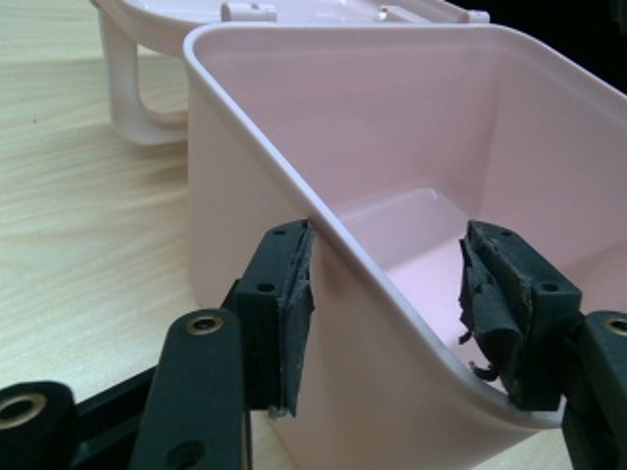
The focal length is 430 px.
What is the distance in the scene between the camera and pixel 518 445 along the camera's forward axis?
0.663 ft

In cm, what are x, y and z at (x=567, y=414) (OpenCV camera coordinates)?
(4.2, 3.0, 6.7)

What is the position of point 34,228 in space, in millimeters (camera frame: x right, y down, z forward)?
(-142, -4, 230)

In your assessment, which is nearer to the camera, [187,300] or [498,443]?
[498,443]

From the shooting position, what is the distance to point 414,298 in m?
0.254

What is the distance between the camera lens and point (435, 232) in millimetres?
300

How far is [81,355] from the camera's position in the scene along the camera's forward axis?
0.629 feet

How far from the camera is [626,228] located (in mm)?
226

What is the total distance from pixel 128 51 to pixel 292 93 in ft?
0.300

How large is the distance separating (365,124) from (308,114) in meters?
0.043

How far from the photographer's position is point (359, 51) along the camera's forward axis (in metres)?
0.204

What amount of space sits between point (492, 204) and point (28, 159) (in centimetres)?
29.8

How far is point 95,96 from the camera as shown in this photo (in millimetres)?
316

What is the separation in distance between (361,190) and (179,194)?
116mm

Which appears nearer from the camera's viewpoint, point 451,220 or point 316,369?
point 316,369

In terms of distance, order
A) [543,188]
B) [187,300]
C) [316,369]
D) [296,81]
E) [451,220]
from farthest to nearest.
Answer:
[451,220]
[543,188]
[187,300]
[296,81]
[316,369]

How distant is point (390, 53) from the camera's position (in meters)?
0.216

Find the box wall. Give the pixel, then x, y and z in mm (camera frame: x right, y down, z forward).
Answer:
(261, 196), at (-14, -10, 117)
